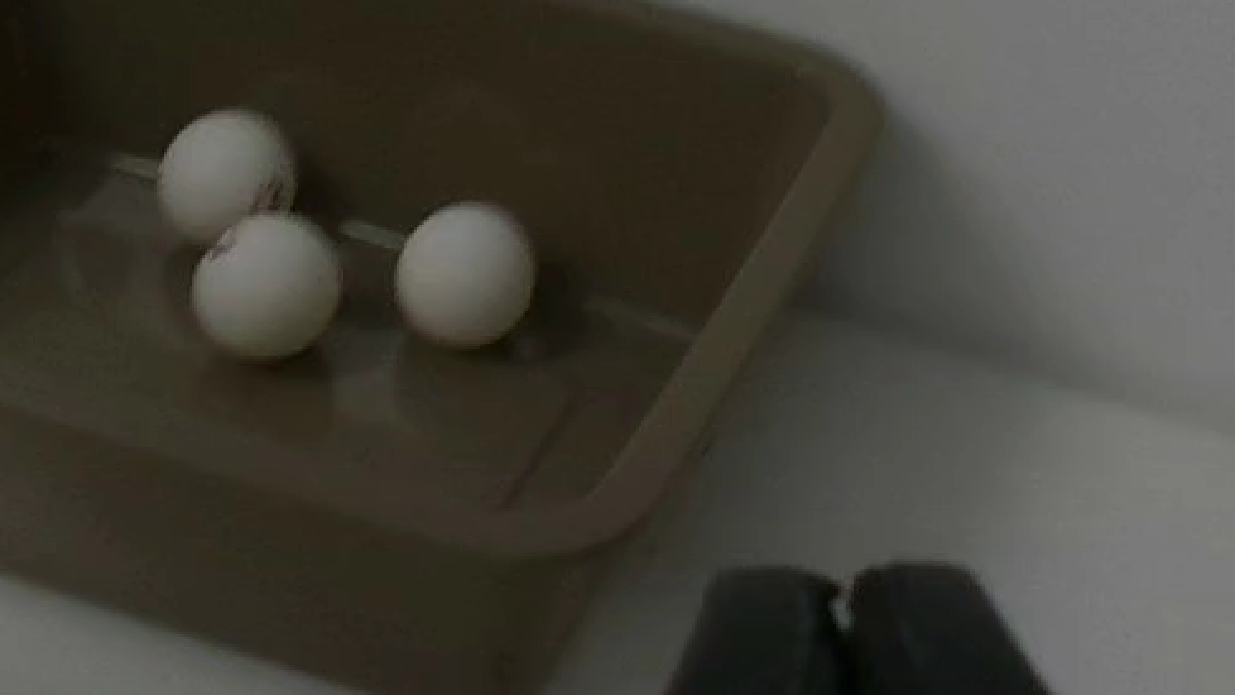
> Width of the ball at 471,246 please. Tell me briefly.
4.0 cm or so.
